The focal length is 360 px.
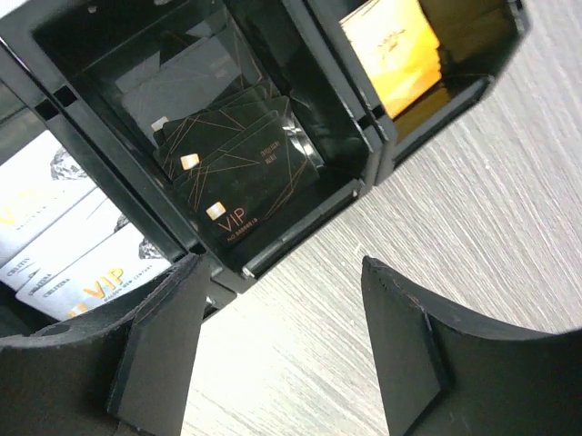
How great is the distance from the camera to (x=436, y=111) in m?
0.248

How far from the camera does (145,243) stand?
234 millimetres

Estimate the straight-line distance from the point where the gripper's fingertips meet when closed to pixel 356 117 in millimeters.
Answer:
94

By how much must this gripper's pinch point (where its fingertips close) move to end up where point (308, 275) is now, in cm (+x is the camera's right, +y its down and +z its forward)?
(1.7, 2.7, 14.1)

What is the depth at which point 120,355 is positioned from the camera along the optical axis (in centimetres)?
7.2

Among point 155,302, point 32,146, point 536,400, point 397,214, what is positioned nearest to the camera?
point 536,400

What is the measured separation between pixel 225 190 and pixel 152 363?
165mm

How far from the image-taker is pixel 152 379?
0.291 feet

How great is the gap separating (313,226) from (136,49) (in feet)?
0.512

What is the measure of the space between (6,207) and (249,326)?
18.0 centimetres

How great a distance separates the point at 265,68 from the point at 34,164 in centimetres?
15.5

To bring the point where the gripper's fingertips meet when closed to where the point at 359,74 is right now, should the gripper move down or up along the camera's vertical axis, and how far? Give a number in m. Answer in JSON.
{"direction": "up", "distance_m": 0.094}

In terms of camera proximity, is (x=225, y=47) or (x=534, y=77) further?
(x=534, y=77)

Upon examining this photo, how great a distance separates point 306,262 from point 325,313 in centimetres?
5.0

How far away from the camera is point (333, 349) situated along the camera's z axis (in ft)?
1.025

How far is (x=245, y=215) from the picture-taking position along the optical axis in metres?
0.252

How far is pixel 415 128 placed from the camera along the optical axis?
24.6cm

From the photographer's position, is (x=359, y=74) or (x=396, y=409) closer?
(x=396, y=409)

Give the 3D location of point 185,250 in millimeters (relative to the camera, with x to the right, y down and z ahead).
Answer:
(-53, 15, 178)

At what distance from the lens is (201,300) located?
5.45 inches

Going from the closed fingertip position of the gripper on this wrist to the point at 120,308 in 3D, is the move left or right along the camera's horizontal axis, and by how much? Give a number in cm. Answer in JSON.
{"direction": "left", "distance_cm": 3.9}

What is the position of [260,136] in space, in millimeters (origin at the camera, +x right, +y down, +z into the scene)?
(-22, -57, 246)

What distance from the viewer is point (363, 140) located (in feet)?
0.652

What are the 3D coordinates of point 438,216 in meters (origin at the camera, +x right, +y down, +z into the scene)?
(0.131, -0.003, 0.318)

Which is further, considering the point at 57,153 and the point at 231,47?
the point at 231,47

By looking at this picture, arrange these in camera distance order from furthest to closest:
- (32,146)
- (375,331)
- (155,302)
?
(32,146) → (375,331) → (155,302)

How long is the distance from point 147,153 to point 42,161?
0.060m
